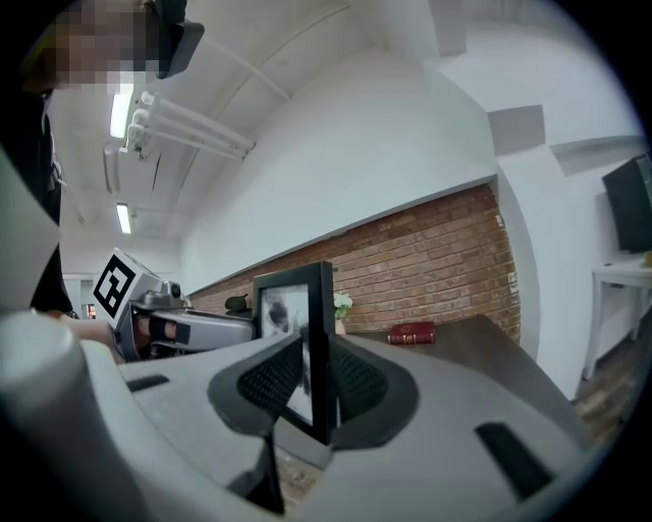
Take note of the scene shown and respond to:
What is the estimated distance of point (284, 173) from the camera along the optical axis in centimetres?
119.4

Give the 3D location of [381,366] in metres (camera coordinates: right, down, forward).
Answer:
(0.032, 0.053, 0.063)

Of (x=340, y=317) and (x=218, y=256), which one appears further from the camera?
(x=218, y=256)

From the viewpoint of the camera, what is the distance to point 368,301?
0.938 meters

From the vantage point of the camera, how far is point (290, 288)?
12.5 cm

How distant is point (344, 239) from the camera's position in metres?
1.038

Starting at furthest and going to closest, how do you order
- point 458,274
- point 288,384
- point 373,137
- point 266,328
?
1. point 373,137
2. point 458,274
3. point 266,328
4. point 288,384

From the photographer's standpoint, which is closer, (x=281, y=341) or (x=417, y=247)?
(x=281, y=341)

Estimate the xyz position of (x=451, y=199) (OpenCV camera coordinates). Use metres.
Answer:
(0.751, -0.334, 0.666)

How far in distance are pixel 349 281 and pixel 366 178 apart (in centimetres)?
65.5

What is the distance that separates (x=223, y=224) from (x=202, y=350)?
6.891 ft

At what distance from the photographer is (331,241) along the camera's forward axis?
1.093 metres

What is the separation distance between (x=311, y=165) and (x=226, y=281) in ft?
6.190

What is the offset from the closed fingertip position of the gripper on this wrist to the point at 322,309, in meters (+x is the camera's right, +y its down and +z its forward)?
(0.011, -0.016, 0.003)

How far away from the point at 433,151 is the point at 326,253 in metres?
0.918

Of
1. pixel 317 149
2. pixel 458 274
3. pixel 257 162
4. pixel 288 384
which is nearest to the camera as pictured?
pixel 288 384

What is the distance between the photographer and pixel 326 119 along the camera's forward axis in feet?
3.166

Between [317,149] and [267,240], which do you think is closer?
[317,149]

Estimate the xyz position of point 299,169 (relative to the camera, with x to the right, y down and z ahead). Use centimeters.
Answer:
(-14.3, -70.2, 110.4)

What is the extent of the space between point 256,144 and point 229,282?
181.0 cm

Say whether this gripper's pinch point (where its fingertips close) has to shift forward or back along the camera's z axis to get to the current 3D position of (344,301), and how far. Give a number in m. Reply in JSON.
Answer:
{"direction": "forward", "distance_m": 0.777}

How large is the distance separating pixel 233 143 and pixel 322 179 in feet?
4.415

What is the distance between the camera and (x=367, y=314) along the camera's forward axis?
3.071ft

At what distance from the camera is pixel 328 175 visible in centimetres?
95.7

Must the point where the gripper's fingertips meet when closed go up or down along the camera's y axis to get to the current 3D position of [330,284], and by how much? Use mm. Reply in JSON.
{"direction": "up", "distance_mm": 33}

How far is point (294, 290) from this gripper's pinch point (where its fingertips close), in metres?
0.034

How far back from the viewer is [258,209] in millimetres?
1380
